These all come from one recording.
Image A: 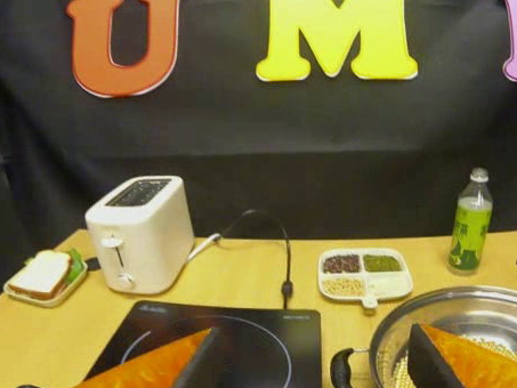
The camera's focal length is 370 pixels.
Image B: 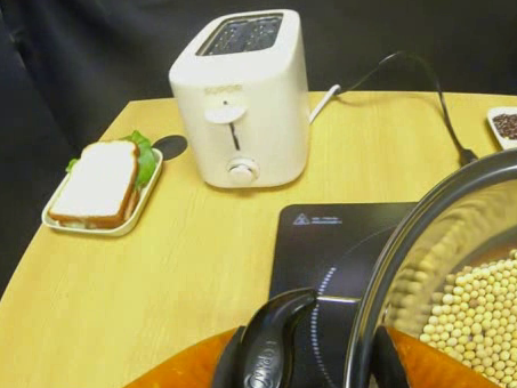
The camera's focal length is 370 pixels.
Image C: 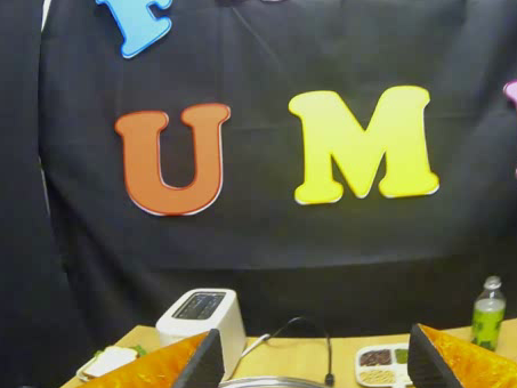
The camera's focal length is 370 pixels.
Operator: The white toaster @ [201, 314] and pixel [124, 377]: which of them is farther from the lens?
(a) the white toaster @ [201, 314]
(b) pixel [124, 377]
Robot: (a)
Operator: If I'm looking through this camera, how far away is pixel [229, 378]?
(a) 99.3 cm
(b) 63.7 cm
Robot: (b)
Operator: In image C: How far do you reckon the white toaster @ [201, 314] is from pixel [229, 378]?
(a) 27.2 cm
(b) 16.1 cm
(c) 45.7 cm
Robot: (b)
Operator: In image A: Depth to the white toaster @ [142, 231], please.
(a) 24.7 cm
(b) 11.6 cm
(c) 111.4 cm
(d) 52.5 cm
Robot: (d)
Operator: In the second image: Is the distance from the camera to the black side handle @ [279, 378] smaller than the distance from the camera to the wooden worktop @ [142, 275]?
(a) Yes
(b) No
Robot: (a)
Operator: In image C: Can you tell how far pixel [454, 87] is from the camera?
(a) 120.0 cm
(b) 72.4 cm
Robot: (b)
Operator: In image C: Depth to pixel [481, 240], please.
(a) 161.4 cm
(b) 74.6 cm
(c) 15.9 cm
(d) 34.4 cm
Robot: (b)
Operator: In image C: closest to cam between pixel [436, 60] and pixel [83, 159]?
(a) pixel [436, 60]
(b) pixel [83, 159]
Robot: (a)
